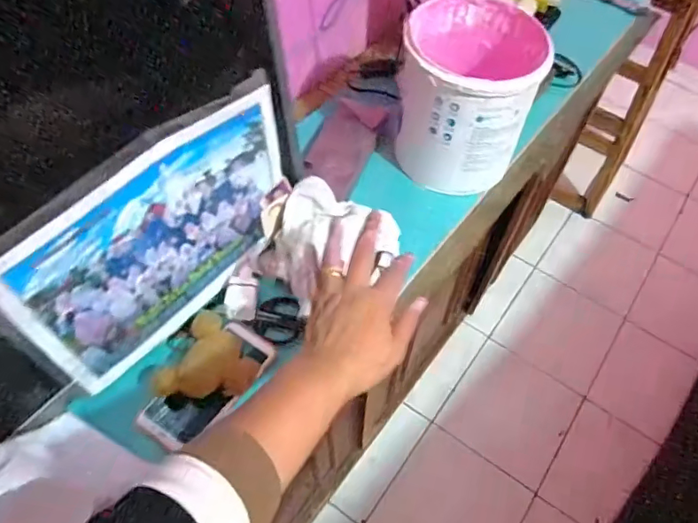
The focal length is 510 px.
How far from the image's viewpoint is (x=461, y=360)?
4.287 feet

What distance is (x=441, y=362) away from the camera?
1311 millimetres

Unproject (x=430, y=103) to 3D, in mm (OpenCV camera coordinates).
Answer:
(102, -191, 631)

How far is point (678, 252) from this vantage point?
4.860 feet

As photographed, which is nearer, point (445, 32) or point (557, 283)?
point (445, 32)

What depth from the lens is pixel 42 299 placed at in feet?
1.465

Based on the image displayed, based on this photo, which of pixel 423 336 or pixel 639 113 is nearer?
pixel 423 336

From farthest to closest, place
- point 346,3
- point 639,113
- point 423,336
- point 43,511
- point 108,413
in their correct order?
point 639,113, point 423,336, point 346,3, point 108,413, point 43,511

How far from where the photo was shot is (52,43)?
1.208 feet

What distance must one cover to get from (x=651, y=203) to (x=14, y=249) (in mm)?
1761

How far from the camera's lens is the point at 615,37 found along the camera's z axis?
38.22 inches

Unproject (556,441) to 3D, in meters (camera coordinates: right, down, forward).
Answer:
(0.509, 0.440, 1.178)

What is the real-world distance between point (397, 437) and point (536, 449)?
13.41 inches

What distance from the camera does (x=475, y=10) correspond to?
682 mm

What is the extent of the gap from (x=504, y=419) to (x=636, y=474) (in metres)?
0.319

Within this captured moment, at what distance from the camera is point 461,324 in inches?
54.13

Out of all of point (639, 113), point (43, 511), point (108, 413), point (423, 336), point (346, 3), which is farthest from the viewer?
point (639, 113)

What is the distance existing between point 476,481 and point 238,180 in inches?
36.84

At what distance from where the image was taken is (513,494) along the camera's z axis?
112.8 centimetres

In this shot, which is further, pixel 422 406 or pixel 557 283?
pixel 557 283

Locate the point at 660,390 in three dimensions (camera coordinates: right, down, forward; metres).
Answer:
(0.795, 0.329, 1.209)

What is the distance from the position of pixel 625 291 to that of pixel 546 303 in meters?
0.239

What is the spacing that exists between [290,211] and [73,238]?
0.817ft
